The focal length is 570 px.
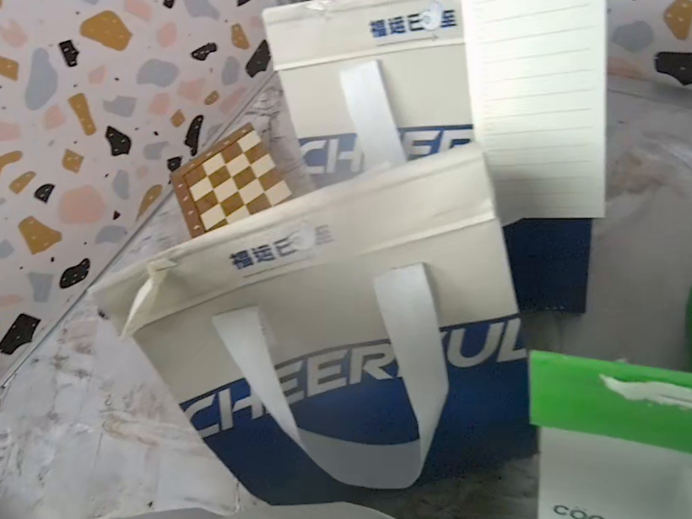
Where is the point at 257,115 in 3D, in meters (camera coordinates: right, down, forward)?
(-0.120, -0.178, 0.754)

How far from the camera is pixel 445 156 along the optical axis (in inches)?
9.71

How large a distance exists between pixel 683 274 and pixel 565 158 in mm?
201

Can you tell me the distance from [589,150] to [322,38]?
0.553ft

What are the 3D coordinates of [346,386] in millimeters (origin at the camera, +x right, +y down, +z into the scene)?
(-1, 69, 328)

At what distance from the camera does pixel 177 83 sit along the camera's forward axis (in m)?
0.777

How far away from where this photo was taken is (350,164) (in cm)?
41.0

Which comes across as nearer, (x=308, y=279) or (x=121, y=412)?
(x=308, y=279)

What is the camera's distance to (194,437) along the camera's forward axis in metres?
0.525

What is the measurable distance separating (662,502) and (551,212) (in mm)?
191

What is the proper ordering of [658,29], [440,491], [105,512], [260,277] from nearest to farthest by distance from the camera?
1. [260,277]
2. [440,491]
3. [105,512]
4. [658,29]

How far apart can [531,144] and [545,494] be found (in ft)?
0.612

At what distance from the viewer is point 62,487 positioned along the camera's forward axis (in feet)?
1.771

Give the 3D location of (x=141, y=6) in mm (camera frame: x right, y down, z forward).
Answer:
(-258, -295, 703)

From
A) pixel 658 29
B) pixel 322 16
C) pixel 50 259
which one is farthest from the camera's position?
pixel 50 259

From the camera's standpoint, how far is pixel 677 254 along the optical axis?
471 millimetres

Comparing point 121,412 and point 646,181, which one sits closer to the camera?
point 646,181

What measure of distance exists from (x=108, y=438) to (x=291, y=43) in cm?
40.8

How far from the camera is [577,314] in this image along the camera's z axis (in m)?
0.470

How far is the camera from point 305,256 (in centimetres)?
27.1

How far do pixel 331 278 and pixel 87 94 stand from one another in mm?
554

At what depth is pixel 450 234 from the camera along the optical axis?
0.263 m

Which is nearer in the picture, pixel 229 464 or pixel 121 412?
pixel 229 464
